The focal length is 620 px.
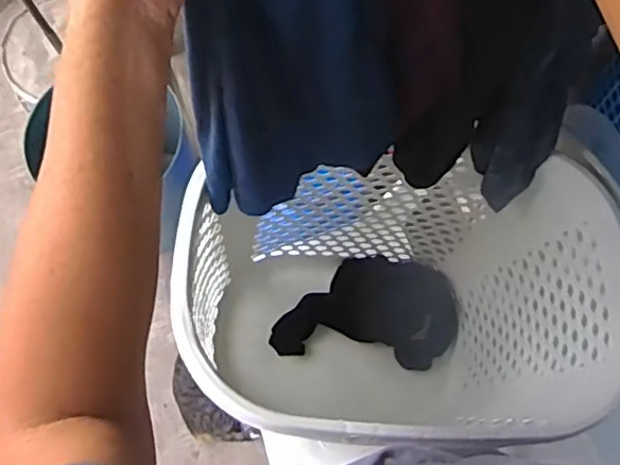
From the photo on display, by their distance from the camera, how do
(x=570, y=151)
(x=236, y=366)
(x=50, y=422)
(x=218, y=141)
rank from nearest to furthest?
(x=50, y=422)
(x=218, y=141)
(x=570, y=151)
(x=236, y=366)

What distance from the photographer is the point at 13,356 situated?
0.30 metres

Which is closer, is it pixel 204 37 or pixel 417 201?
pixel 204 37

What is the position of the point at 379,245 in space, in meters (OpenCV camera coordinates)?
(0.108, 0.021, 0.970)

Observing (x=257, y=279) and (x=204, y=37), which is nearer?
(x=204, y=37)

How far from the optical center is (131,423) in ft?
1.08

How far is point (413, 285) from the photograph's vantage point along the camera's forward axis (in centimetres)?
100.7

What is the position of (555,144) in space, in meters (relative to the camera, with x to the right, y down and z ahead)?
(0.265, -0.094, 0.667)

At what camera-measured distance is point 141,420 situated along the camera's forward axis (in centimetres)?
34.2

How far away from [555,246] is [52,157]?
0.60m

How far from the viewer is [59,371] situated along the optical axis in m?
0.30

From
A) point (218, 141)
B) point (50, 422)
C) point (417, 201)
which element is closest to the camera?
point (50, 422)

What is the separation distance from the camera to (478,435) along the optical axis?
1.828ft

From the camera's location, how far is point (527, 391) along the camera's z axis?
762 mm

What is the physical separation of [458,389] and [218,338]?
0.37 metres

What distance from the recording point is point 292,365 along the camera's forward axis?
0.96m

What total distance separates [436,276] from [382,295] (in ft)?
0.30

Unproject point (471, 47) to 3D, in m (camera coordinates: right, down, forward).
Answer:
(0.144, -0.165, 0.553)

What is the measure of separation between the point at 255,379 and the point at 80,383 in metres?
0.65

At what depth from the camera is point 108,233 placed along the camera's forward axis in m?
0.31

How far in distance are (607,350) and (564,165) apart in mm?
198

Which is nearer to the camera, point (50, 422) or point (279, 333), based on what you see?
point (50, 422)

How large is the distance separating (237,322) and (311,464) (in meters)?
0.24
